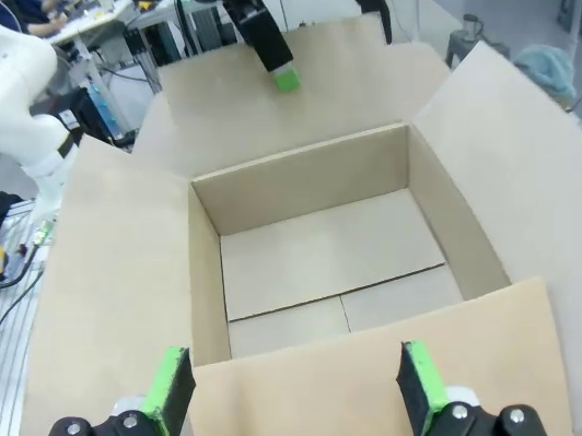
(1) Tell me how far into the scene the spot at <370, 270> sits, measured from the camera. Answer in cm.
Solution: about 41.7 centimetres
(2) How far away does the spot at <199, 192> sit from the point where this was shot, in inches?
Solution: about 17.3 inches
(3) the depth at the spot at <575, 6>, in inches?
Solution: about 56.4 inches
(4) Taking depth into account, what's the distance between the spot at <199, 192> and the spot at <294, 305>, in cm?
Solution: about 16.5 centimetres
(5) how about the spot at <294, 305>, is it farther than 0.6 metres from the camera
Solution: nope
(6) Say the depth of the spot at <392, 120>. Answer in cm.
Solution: about 42.7 centimetres
